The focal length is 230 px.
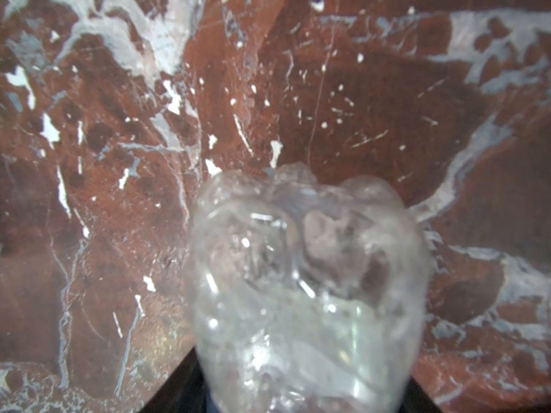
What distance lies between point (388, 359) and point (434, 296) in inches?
1.50

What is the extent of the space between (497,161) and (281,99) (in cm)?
8.1

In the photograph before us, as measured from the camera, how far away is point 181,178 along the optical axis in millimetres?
106

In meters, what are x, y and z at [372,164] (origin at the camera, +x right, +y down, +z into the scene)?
(0.038, -0.015, 0.088)

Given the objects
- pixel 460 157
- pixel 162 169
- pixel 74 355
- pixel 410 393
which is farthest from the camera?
pixel 74 355

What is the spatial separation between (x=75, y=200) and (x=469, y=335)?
191mm

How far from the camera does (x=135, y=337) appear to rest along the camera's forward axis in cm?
13.4

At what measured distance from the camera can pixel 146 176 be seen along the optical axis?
110 millimetres

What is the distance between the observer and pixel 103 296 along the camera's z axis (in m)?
0.132

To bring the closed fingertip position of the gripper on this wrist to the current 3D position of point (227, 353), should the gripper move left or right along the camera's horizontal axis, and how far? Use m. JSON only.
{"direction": "left", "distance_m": 0.019}

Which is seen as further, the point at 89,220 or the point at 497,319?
the point at 89,220

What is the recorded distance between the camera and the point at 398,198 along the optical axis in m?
0.088

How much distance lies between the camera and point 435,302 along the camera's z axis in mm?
94

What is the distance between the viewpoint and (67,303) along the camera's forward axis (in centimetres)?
13.9

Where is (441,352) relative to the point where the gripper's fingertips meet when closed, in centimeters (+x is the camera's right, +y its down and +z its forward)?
(6.9, 0.9, 0.4)

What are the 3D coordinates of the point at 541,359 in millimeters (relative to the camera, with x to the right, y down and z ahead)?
(110, 59, 89)

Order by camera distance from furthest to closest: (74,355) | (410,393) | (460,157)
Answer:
(74,355), (460,157), (410,393)

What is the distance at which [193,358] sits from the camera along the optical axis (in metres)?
0.076

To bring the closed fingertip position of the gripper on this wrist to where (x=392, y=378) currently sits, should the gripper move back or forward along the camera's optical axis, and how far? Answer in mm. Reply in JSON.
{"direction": "back", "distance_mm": 29}

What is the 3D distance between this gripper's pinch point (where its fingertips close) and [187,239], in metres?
0.061

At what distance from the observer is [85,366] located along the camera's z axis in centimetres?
14.8

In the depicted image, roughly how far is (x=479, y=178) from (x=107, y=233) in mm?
165

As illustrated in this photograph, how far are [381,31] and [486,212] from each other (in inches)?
2.85

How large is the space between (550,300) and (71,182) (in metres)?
0.214

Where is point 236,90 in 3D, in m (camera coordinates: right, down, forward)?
(-0.015, -0.043, 0.093)
